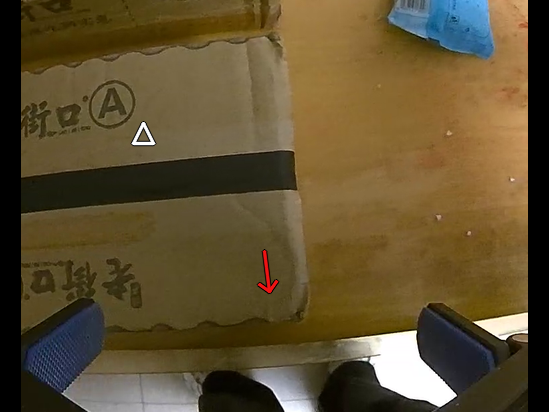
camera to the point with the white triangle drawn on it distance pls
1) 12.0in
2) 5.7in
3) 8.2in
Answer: 3
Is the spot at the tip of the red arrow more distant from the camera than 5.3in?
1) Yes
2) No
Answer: 1
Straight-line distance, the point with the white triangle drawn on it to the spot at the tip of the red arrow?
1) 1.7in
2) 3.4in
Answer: 2
